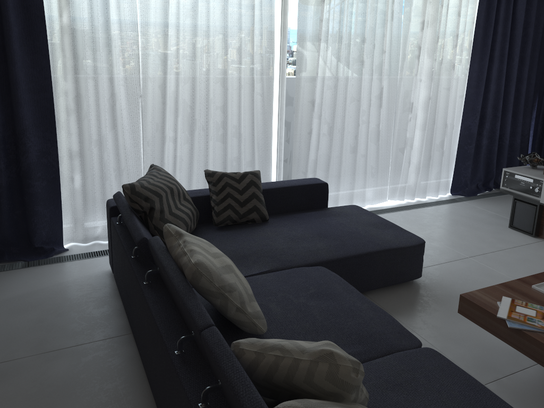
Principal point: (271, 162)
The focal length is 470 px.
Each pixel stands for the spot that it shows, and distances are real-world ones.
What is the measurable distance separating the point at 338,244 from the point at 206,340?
1.60 m

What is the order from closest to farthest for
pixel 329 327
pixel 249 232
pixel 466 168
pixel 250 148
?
1. pixel 329 327
2. pixel 249 232
3. pixel 250 148
4. pixel 466 168

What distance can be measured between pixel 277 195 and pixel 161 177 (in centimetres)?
95

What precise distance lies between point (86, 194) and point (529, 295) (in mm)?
2929

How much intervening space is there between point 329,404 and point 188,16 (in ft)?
9.89

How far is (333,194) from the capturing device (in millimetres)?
4444

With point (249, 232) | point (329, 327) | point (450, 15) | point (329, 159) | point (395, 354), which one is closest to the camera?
point (395, 354)

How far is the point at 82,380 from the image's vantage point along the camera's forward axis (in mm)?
2124

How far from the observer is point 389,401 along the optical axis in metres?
1.61

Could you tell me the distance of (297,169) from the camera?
4227 mm

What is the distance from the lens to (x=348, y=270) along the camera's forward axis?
282cm

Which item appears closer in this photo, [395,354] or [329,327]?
[395,354]

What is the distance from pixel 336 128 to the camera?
432 centimetres

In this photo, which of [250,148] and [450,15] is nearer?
[250,148]

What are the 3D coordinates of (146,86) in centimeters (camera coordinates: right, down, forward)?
(-94, -56, 352)

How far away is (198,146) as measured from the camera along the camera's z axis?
3.83 meters

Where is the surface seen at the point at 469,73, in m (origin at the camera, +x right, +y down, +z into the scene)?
(2.04, -0.91, 4.84)

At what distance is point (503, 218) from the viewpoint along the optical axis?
14.6ft

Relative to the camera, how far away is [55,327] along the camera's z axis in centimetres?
252

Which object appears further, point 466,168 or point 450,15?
point 466,168

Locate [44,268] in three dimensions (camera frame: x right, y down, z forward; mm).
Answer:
(-1543, 722, 3182)

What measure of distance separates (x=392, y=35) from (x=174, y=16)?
2.05 metres

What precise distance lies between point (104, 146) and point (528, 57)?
4488 millimetres
